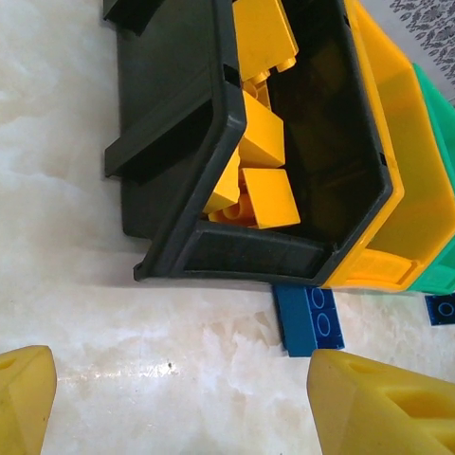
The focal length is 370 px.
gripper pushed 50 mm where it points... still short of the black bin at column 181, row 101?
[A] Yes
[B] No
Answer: A
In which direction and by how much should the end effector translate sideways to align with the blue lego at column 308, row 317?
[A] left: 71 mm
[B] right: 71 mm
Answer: B
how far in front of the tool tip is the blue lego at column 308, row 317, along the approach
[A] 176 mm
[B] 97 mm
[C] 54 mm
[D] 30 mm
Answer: B
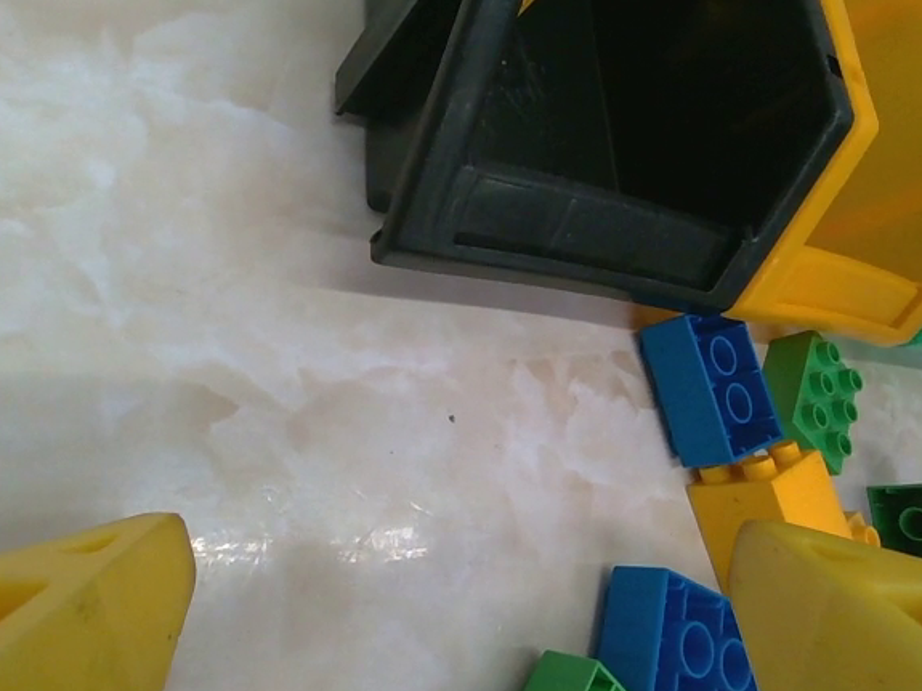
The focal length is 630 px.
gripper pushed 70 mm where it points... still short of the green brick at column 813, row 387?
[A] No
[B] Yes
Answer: B
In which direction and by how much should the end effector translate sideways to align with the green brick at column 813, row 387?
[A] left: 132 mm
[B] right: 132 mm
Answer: B
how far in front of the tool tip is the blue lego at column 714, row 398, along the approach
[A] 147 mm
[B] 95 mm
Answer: B
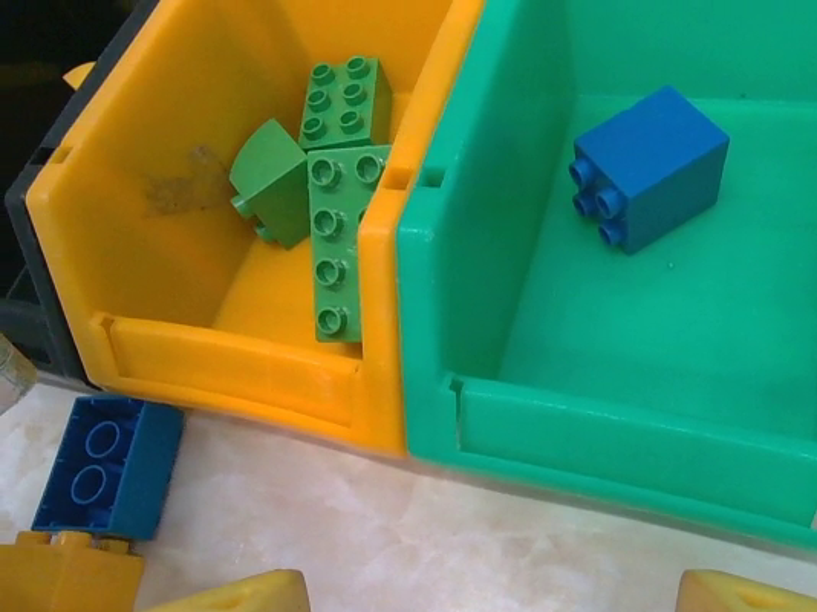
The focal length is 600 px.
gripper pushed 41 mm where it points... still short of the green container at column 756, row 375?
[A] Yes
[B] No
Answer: A
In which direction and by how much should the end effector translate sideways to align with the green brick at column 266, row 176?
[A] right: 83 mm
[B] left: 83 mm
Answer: B
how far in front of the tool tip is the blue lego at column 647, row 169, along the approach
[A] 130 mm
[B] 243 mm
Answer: A
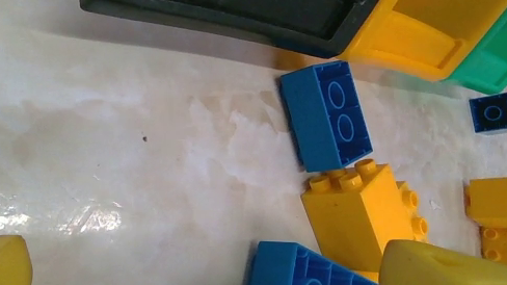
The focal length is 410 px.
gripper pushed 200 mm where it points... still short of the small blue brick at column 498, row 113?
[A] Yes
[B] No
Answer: A
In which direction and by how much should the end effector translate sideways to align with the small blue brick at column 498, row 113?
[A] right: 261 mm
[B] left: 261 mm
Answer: A
